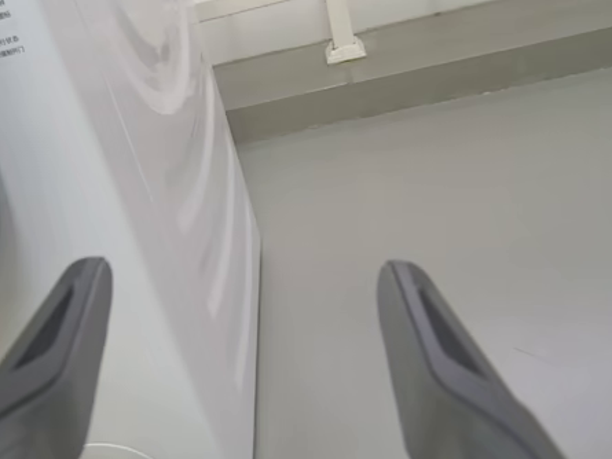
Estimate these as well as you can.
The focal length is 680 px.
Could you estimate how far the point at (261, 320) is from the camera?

85.7 cm

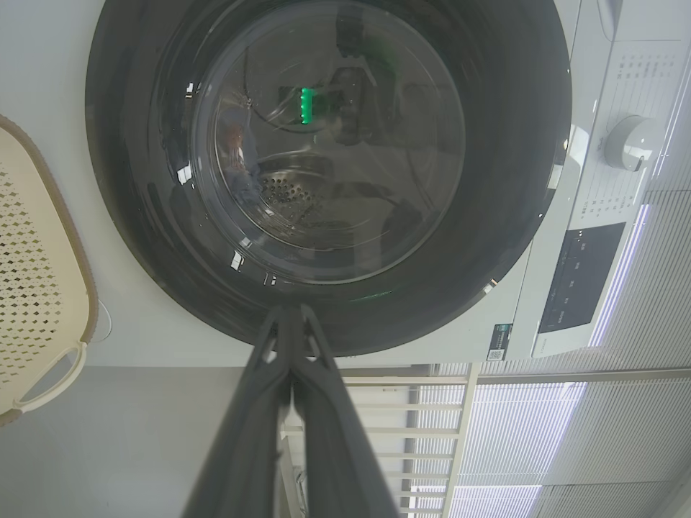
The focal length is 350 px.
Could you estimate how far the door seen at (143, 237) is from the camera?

38.3 cm

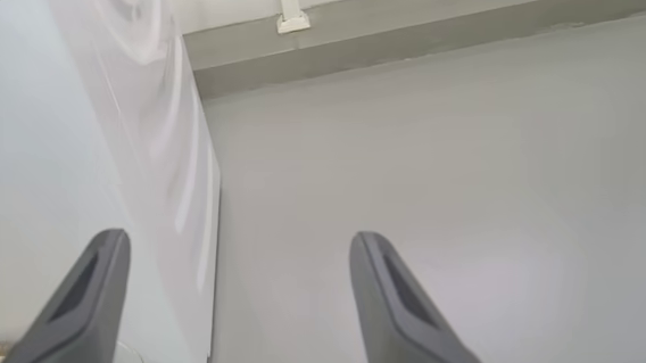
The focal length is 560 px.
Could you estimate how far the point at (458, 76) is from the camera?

117.3 cm

